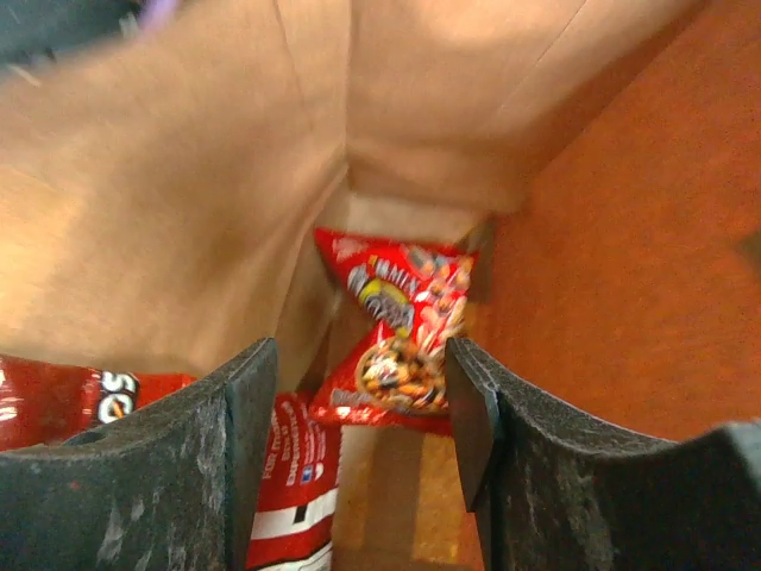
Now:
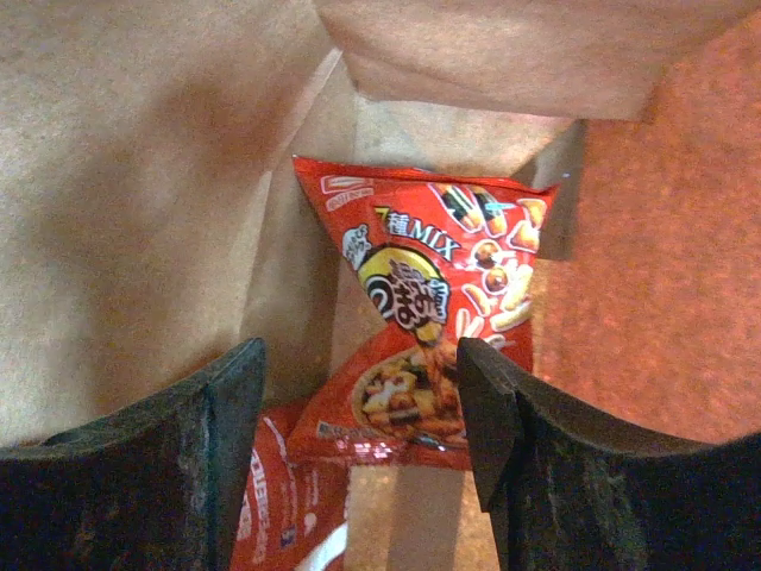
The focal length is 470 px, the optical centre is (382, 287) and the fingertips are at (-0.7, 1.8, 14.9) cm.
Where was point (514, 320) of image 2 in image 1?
[455, 333]
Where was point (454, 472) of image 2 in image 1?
[418, 433]
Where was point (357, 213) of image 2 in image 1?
[358, 259]
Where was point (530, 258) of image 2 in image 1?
[465, 293]
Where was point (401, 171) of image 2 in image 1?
[383, 237]
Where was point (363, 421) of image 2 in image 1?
[363, 387]
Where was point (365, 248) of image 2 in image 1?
[365, 277]
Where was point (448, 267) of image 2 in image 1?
[413, 295]
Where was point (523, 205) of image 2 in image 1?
[460, 260]
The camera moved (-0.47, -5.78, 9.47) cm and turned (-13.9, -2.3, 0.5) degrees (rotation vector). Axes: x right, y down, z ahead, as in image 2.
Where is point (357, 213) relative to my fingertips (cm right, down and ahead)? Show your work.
Same point in image 1: (358, 259)
Lens distortion: small
Corrected for the turn = (358, 259) rotated by (13.9, 2.3, -0.5) degrees = (376, 141)
Parallax in y = 141 - 213 = -72 px
Pixels from centre = 141 - 287 = -146 px
Depth = (focal length * move down - pixels from centre * move ahead) / parallax = (470 * (-5.78) - (-146) * 9.47) / (-72) = (-2716.6 - (-1382.62)) / (-72) = -1333.98 / (-72) = 18.5 cm
Right of the camera = (x - centre x) * depth / focal length = (357 - 382) * 18.5 / 470 = -1.0 cm
Down from the camera = (y - centre y) * depth / focal length = (213 - 287) * 18.5 / 470 = -2.9 cm
From the fingertips = (right, down, depth) - fingertips = (-1.0, -2.9, 18.5) - (-0.7, 1.8, 14.9) = (-0.3, -4.7, 3.6) cm
Between the fingers? no
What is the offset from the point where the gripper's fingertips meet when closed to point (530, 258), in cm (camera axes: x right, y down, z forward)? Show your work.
Same point in image 1: (465, 293)
Lens distortion: small
Corrected for the turn = (465, 293) rotated by (13.9, 2.3, -0.5) degrees = (487, 176)
Parallax in y = 176 - 258 = -82 px
Pixels from centre = 176 - 287 = -111 px
Depth = (focal length * move down - pixels from centre * move ahead) / parallax = (470 * (-5.78) - (-111) * 9.47) / (-82) = (-2716.6 - (-1051.17)) / (-82) = -1665.43 / (-82) = 20.3 cm
Right of the camera = (x - centre x) * depth / focal length = (530 - 382) * 20.3 / 470 = 6.4 cm
Down from the camera = (y - centre y) * depth / focal length = (258 - 287) * 20.3 / 470 = -1.3 cm
From the fingertips = (right, down, depth) - fingertips = (6.4, -1.3, 20.3) - (-0.7, 1.8, 14.9) = (7.1, -3.1, 5.4) cm
Between the fingers? no
